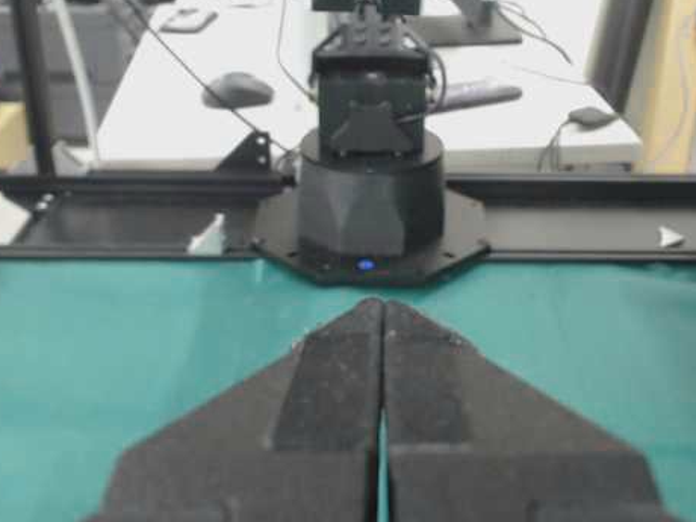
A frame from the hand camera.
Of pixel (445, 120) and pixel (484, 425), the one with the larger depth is pixel (445, 120).
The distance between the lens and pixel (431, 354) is 123 mm.
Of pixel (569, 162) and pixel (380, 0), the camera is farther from pixel (569, 162).
